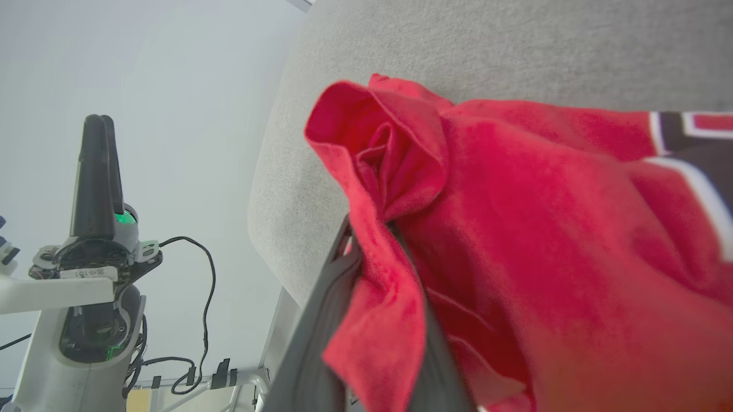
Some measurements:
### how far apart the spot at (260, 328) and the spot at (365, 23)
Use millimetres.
~970 mm.

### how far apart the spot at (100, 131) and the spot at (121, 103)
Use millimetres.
~709 mm.

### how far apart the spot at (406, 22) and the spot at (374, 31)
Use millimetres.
~50 mm.

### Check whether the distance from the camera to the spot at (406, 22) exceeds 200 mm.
Yes.

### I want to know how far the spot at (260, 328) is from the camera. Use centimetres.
~94.6 cm.

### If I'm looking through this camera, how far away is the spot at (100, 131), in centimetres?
~18.9 cm.

